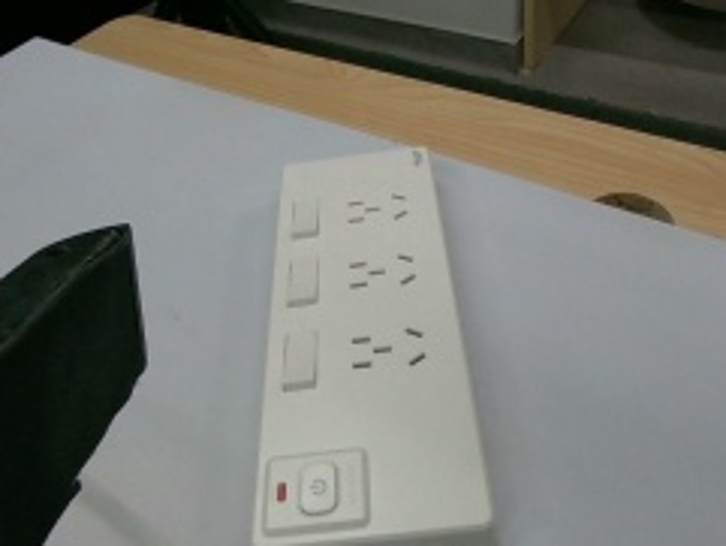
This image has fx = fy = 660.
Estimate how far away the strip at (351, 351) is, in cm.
28.5
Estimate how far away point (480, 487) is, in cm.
22.9
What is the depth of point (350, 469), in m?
0.24
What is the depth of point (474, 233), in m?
0.35
